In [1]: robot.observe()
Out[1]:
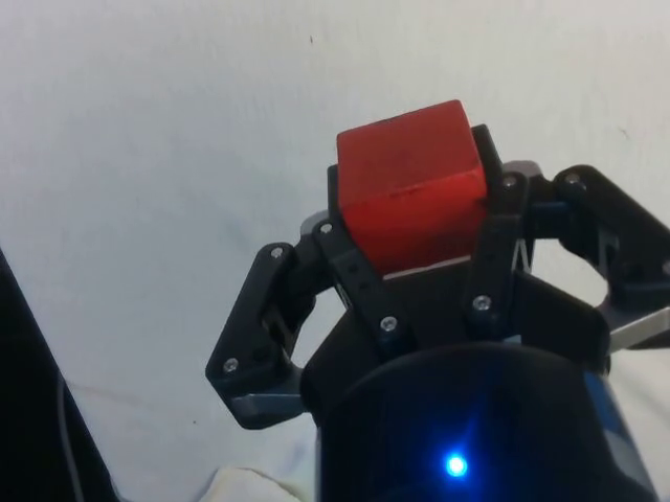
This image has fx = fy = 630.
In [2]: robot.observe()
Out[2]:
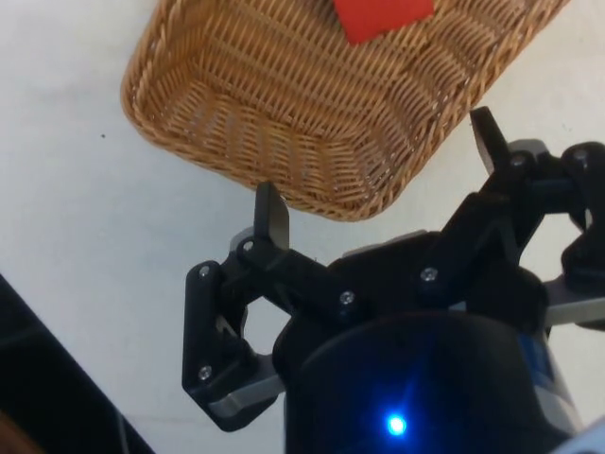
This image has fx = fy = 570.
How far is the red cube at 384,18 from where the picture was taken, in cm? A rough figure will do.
31 cm.
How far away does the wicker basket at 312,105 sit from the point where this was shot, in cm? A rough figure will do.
40 cm.
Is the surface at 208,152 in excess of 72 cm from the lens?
No.
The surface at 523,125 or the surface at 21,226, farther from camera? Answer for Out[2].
The surface at 21,226.
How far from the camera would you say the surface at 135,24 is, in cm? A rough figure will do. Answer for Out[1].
46 cm.
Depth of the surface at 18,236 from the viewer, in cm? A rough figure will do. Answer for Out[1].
57 cm.
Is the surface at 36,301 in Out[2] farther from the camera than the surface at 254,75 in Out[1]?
Yes.
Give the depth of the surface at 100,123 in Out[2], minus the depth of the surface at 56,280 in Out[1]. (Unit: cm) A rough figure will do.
-16 cm.
